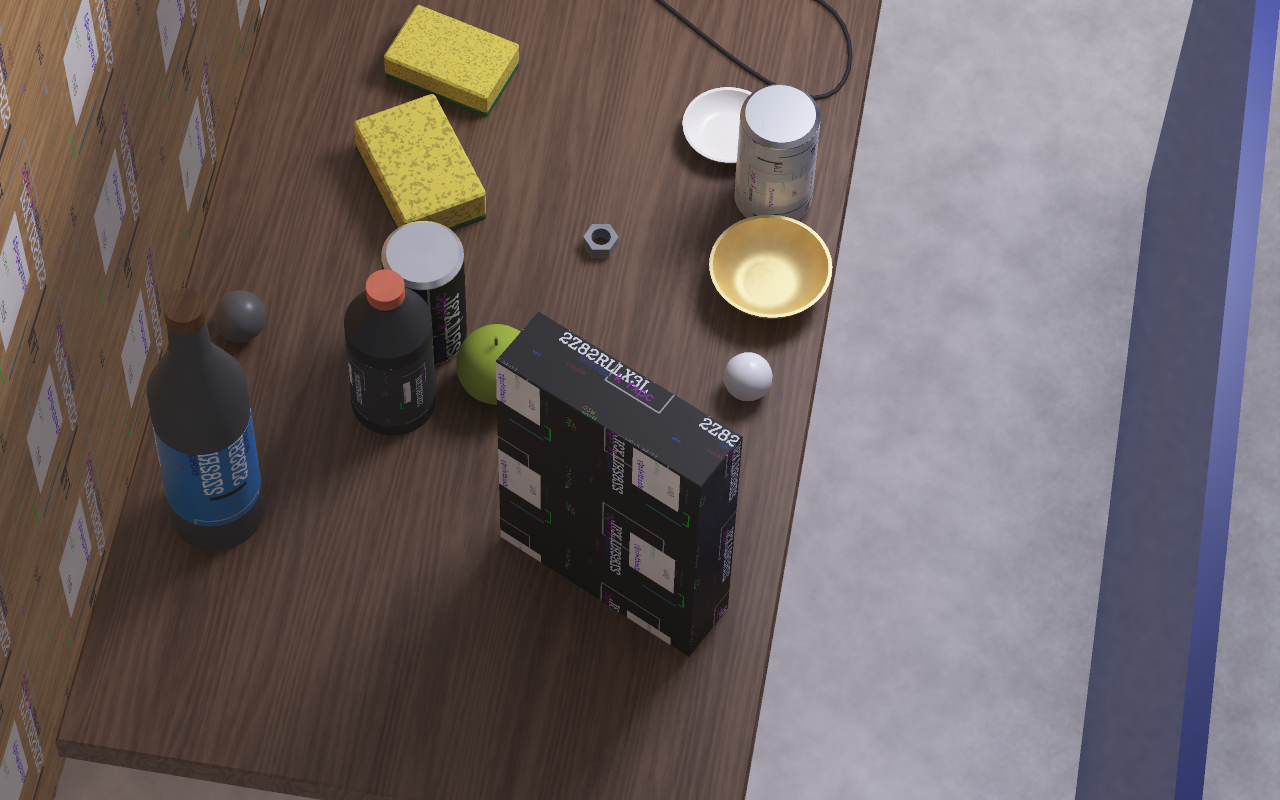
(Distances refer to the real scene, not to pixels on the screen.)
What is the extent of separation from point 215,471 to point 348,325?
16.5 cm

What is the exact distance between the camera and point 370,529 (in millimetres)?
2865

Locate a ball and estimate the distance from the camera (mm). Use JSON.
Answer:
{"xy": [748, 376], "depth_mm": 2903}

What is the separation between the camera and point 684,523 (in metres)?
2.642

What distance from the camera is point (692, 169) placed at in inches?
120.24

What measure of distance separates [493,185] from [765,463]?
0.353 metres

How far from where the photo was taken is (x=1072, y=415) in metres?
3.890

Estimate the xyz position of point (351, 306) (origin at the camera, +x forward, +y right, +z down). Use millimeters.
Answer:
(2826, -228, -74)

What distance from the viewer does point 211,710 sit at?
9.115 feet

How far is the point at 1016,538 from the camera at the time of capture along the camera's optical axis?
380.9 centimetres

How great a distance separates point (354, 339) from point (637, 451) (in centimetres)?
31.8

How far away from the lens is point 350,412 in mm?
2921

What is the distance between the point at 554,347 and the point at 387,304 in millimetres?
194

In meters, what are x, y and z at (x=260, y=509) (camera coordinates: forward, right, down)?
(2.852, -0.302, 0.087)

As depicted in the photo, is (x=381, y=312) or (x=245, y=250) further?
(x=245, y=250)

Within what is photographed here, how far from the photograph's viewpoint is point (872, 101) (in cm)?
410.5

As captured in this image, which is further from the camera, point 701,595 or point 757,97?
point 757,97

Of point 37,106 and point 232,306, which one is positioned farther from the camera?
point 37,106
